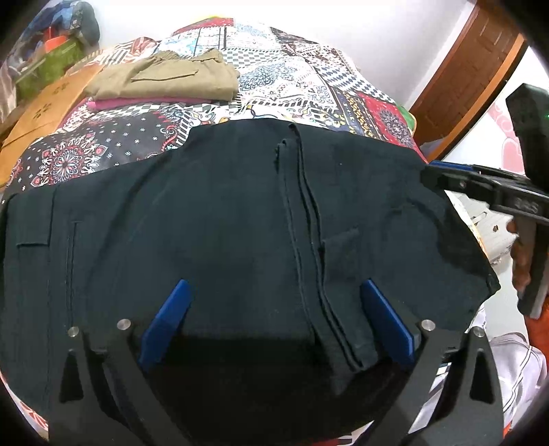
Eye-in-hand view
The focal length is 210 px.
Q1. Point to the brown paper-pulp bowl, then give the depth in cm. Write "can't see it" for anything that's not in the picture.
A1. can't see it

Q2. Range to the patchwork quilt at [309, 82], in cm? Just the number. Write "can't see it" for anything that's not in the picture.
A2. 32.6

